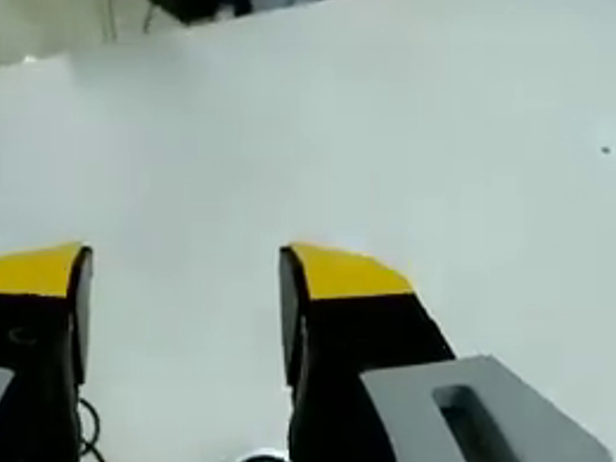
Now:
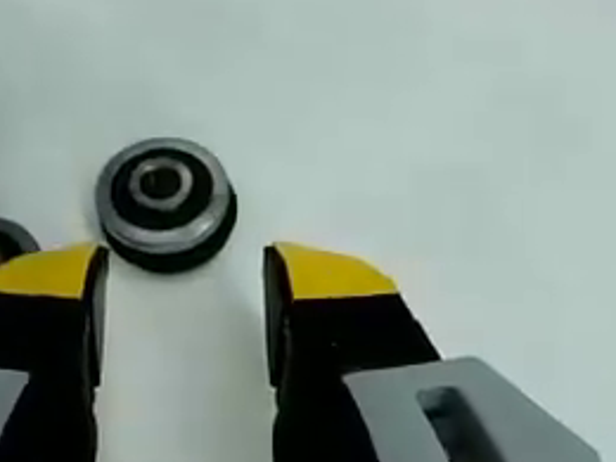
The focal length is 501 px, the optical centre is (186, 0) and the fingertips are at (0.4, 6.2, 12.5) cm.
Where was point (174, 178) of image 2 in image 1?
out of view
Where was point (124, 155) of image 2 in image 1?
out of view
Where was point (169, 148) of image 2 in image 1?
[268, 455]
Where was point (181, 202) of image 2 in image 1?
out of view
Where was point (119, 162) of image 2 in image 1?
out of view
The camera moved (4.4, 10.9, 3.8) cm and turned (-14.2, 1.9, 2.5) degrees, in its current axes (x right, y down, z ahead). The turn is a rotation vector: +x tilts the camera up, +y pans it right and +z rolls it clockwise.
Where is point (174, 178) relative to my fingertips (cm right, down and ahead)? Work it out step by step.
Same point in image 1: out of view, so can't triangulate
Depth ~ 14.8 cm
Right of the camera ~ -0.4 cm
Down from the camera ~ 5.5 cm
From the fingertips = (right, down, depth) - fingertips = (-0.4, 5.5, 14.8) - (0.4, 6.2, 12.5) = (-0.8, -0.7, 2.3) cm
Between the fingers? no
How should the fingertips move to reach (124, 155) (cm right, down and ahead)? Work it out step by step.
Same point in image 1: out of view, so can't triangulate
Depth ~ 15.8 cm
Right of the camera ~ -2.0 cm
Down from the camera ~ 5.1 cm
From the fingertips = (right, down, depth) - fingertips = (-2.0, 5.1, 15.8) - (0.4, 6.2, 12.5) = (-2.4, -1.1, 3.3) cm
Between the fingers? no
